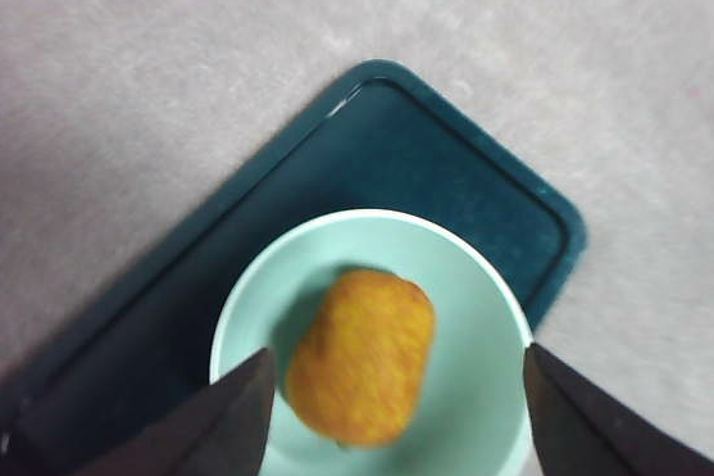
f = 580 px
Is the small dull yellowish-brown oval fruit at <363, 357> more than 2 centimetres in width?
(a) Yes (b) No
(a) Yes

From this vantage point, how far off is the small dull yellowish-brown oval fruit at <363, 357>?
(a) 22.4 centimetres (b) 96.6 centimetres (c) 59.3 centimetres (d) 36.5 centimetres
(a) 22.4 centimetres

